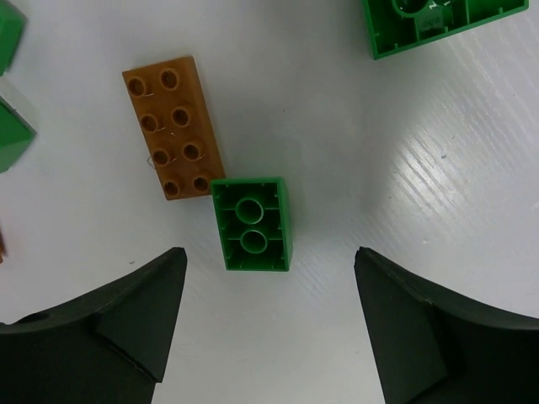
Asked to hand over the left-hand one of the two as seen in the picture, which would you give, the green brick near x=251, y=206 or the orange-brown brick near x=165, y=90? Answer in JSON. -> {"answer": "the orange-brown brick"}
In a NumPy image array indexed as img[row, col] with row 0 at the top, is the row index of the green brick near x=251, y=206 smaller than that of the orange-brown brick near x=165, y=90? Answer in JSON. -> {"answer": "no"}
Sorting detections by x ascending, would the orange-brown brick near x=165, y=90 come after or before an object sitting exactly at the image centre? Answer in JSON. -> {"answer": "before"}
